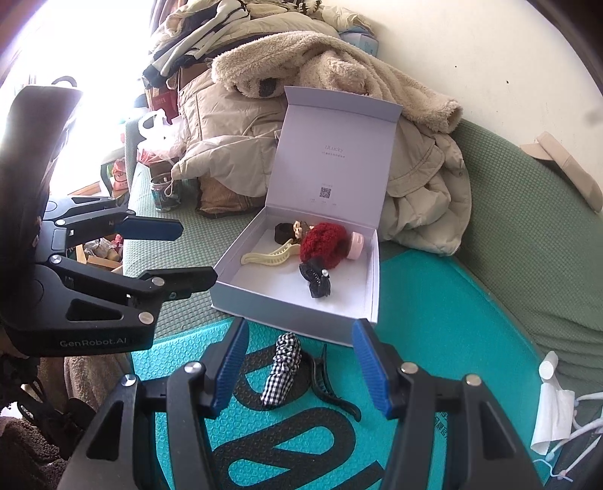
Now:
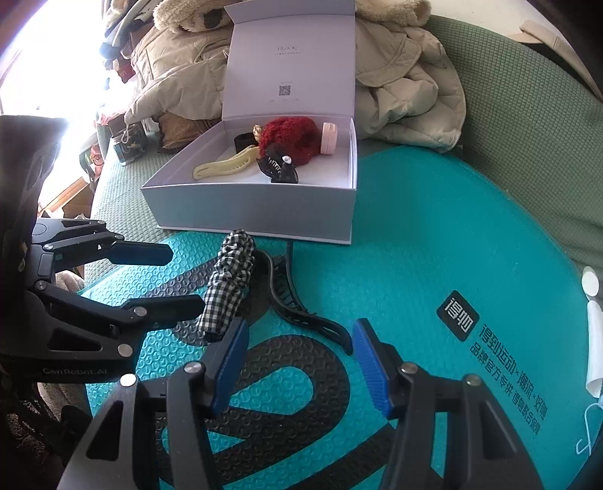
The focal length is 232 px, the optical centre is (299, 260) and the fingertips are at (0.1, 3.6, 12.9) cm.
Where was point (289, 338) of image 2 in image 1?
[321, 409]
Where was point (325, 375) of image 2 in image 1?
[342, 431]
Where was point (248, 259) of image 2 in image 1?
[297, 357]
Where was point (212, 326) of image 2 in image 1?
[273, 401]
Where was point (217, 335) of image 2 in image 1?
[275, 406]
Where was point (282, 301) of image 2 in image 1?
[321, 388]
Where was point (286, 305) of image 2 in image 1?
[322, 390]
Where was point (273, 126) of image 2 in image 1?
[315, 236]
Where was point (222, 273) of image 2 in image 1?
[282, 367]
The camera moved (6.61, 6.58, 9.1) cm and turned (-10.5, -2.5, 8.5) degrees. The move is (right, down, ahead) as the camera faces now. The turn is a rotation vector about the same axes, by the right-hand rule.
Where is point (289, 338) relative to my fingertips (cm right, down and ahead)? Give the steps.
Match in image 1: (321, 409)
Lens distortion: too large to triangulate
Depth by eye ≈ 16.7 cm
Right of the camera ≈ -0.7 cm
Down from the camera ≈ 5.8 cm
From the fingertips = (right, down, depth) - fingertips = (-0.7, 5.8, 16.7) - (0.1, 3.6, 12.9) = (-0.8, 2.2, 3.8) cm
Between the fingers? no
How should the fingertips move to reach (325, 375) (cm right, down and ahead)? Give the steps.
Match in image 1: (342, 431)
Lens distortion: too large to triangulate
Depth by eye ≈ 14.8 cm
Right of the camera ≈ 1.8 cm
Down from the camera ≈ 8.0 cm
From the fingertips = (right, down, depth) - fingertips = (1.8, 8.0, 14.8) - (0.1, 3.6, 12.9) = (1.7, 4.4, 1.9) cm
Between the fingers? no
